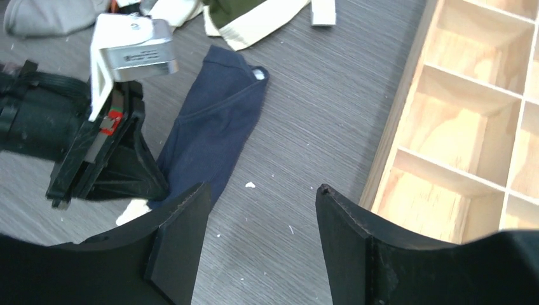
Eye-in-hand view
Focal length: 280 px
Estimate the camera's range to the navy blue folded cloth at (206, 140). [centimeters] 30.1
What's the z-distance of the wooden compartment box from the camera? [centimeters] 31.2
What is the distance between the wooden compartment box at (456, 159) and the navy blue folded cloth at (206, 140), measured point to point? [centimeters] 28.4
